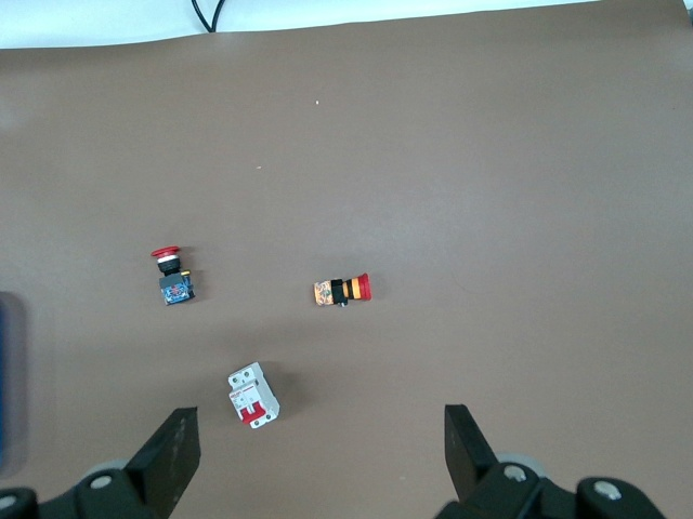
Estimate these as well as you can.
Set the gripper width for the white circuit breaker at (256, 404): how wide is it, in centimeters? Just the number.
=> 5.2
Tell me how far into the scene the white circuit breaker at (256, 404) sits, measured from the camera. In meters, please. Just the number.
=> 0.535
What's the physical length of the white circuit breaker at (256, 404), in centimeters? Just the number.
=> 7.7
